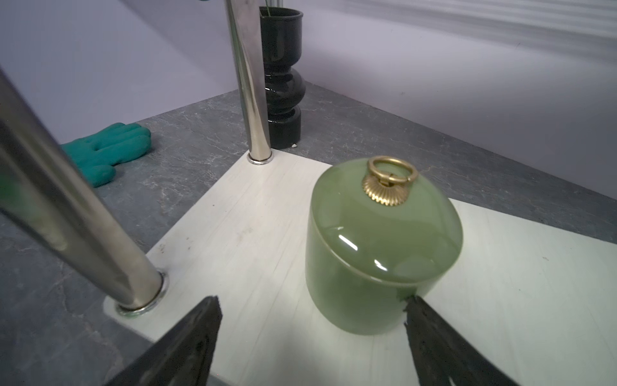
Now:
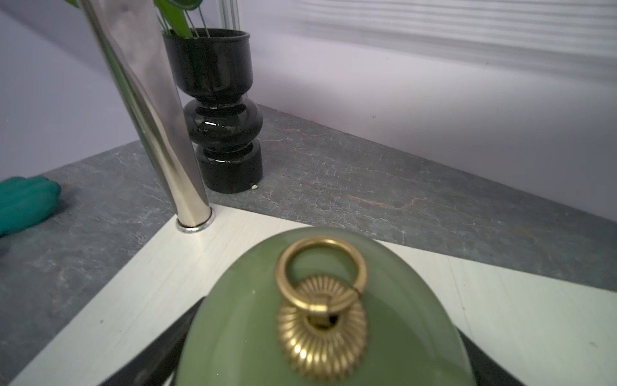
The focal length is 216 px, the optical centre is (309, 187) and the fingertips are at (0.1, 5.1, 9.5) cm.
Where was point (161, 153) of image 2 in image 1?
[250, 102]
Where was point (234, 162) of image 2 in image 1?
[279, 123]
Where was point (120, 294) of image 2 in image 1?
[221, 194]
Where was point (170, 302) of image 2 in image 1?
[252, 200]
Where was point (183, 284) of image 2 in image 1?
[259, 193]
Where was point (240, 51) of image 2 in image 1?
[295, 29]
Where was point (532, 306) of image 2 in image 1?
[506, 235]
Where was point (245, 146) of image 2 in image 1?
[289, 110]
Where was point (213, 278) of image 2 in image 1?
[277, 192]
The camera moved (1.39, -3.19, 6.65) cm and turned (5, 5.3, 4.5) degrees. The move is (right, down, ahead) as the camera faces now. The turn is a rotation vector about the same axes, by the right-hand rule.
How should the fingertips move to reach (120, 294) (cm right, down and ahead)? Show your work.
In image 1: (221, 194)
Lens distortion: small
With the camera's turn undone = (221, 194) rotated by (-5, -5.3, -4.5) degrees = (198, 222)
Disparity in x = 198 − 120 = 78 px
Pixels from centre = 198 − 309 = -111 px
Depth = (focal length × move right − pixels from centre × move ahead) / disparity = (216 × 1.39 − (-111) × 6.65) / 78 = (300.24 − (-738.15)) / 78 = 1038.39 / 78 = 13.3 cm
Right of the camera ≈ -11.7 cm
Down from the camera ≈ 6.1 cm
Offset = (right, down, depth) − fingertips = (-11.7, 6.1, 13.3) − (0.1, 5.1, 9.5) = (-11.8, 1.0, 3.8) cm
Between the fingers? no
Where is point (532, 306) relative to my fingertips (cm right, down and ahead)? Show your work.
In image 1: (506, 235)
Lens distortion: small
With the camera's turn undone = (506, 235) rotated by (-5, -5.3, -4.5) degrees = (479, 237)
Disparity in y = 237 − 306 = -69 px
Pixels from centre = 237 − 187 = 50 px
Depth = (focal length × move down − pixels from centre × move ahead) / disparity = (216 × (-3.19) − 50 × 6.65) / (-69) = (-689.04 − 332.5) / (-69) = -1021.54 / (-69) = 14.8 cm
Right of the camera ≈ 15.3 cm
Down from the camera ≈ 7.6 cm
Offset = (right, down, depth) − fingertips = (15.3, 7.6, 14.8) − (0.1, 5.1, 9.5) = (15.2, 2.5, 5.3) cm
Between the fingers? no
